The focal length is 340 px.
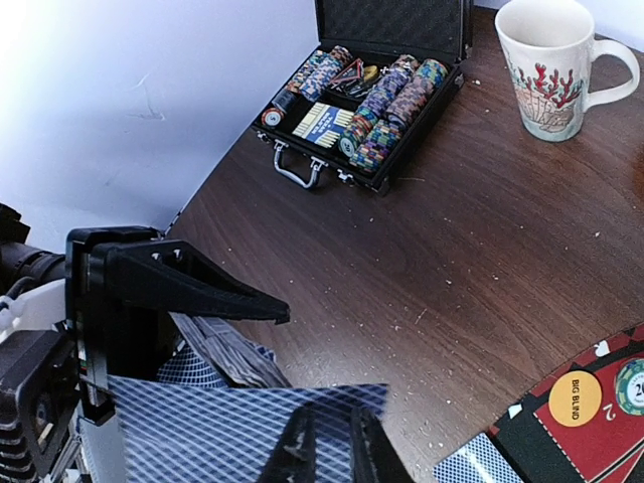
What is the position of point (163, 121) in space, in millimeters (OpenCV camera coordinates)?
(-318, -229, 587)

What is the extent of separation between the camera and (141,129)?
571mm

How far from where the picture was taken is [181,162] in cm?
65.8

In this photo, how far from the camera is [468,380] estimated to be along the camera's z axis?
0.905 feet

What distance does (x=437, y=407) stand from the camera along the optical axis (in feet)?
0.921

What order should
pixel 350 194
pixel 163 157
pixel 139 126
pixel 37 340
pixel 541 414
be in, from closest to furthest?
pixel 37 340, pixel 541 414, pixel 350 194, pixel 139 126, pixel 163 157

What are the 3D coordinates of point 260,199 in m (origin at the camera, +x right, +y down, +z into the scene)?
(-0.104, -0.060, 0.523)

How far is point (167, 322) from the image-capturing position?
0.174 meters

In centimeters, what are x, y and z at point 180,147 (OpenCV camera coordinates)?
(-29.9, -18.7, 63.9)

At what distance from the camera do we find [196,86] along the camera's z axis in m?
0.585

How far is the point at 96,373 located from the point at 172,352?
0.055 m

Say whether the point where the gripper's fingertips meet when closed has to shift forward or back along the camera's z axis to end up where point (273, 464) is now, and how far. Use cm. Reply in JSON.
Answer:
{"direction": "back", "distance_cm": 3.0}

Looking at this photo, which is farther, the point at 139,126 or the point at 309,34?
the point at 309,34

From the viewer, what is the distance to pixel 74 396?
9.3 centimetres

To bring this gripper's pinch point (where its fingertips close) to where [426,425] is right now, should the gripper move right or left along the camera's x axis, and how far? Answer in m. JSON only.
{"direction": "right", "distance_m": 0.091}

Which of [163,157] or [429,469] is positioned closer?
[429,469]

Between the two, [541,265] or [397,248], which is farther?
[397,248]

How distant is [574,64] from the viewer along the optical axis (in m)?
0.208

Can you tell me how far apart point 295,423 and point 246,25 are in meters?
0.687

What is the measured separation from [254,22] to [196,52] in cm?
12.9

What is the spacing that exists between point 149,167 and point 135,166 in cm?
3.0

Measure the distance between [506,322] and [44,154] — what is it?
75.9cm

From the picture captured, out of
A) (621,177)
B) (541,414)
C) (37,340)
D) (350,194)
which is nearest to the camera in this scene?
(37,340)

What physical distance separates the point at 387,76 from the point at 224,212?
0.339 meters

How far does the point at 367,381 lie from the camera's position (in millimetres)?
326

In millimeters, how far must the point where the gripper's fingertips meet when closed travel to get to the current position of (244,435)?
28

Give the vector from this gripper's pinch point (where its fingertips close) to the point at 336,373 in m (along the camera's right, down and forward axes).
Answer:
(0.009, 0.090, 0.255)
